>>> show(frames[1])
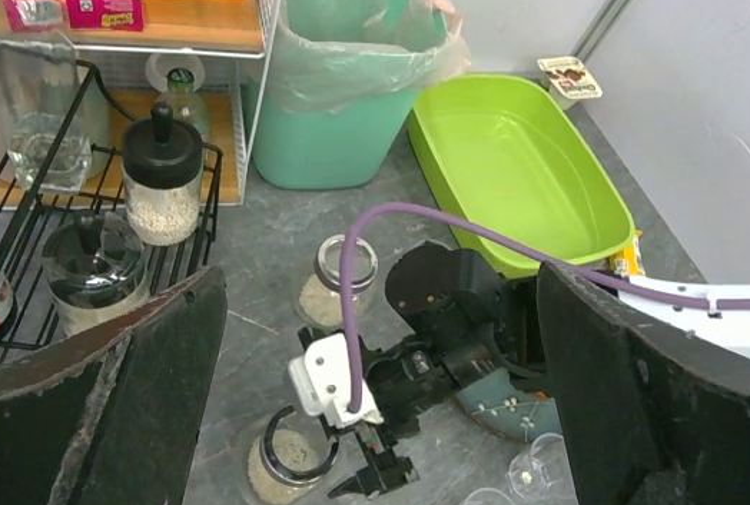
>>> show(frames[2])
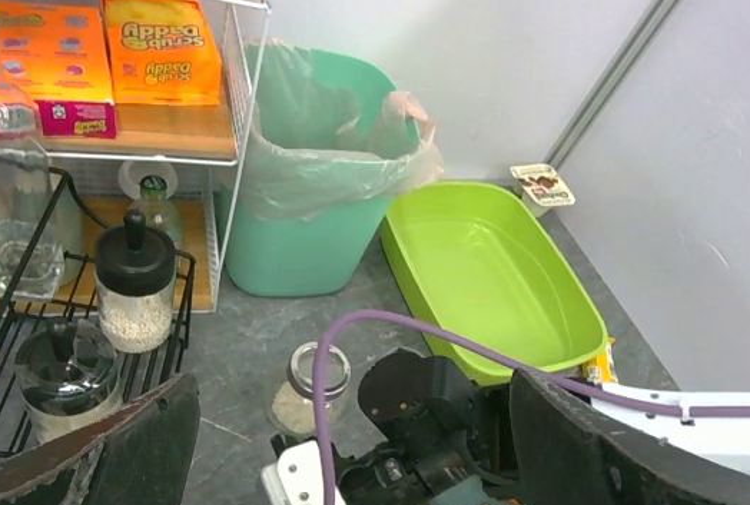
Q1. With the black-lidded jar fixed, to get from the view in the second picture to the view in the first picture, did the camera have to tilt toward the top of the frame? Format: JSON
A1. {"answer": "no"}

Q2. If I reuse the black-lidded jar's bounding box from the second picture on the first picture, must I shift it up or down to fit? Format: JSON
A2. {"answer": "up"}

